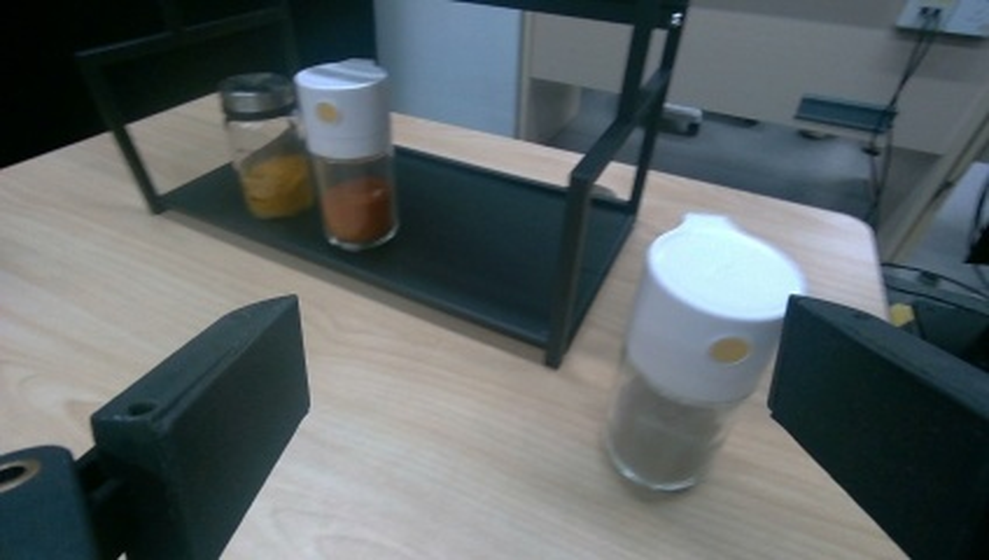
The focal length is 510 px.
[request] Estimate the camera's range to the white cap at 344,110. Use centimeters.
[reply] 30.8cm.
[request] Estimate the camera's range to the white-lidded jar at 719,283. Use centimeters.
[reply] 17.7cm.
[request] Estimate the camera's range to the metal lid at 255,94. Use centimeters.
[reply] 36.1cm.
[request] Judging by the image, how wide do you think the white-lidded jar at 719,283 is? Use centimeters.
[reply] 4.9cm.
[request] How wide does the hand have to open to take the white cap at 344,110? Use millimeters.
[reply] 55mm.
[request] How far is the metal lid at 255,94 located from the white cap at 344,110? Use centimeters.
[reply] 10.0cm.
